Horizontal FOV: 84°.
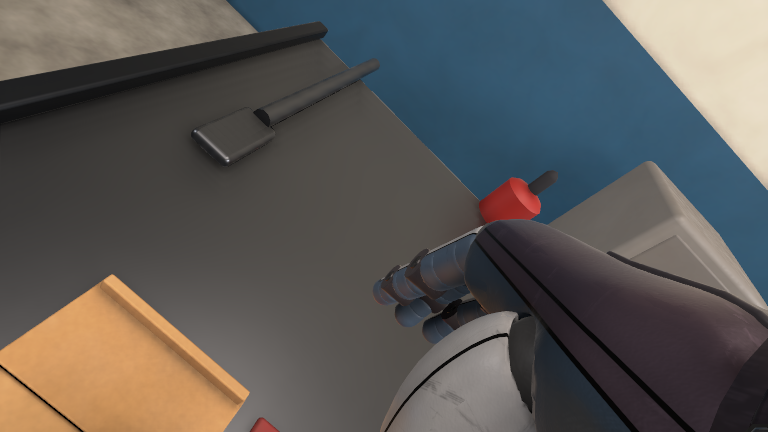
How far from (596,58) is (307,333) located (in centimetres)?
210.0

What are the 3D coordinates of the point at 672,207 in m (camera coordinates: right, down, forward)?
(0.990, -0.029, 1.458)

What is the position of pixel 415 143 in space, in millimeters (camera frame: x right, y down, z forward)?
(70, -161, 946)

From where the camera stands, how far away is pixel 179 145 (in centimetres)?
50.9

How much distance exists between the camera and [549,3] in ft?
6.517

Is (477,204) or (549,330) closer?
(549,330)

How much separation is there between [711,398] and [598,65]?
7.703ft

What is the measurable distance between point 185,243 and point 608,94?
219.1cm

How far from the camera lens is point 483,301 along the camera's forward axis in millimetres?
97

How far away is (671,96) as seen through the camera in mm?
2004

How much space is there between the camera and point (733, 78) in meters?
1.922

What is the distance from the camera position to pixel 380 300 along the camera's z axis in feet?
0.583

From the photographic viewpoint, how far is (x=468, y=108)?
2.331m

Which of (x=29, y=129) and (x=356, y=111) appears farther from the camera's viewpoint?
(x=356, y=111)

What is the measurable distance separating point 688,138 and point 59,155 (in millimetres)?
2459

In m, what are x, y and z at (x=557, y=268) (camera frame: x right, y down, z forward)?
(0.032, 0.010, 0.079)

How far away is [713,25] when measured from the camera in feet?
6.095

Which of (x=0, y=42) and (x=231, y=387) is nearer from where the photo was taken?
(x=231, y=387)

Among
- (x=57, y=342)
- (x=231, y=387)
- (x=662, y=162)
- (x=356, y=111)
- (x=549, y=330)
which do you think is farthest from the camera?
(x=662, y=162)

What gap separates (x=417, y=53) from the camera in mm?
2281

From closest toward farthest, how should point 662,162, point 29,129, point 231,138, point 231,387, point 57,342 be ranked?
point 57,342
point 231,387
point 29,129
point 231,138
point 662,162

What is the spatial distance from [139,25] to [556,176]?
75.28 inches

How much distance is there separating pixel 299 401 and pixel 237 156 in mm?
302
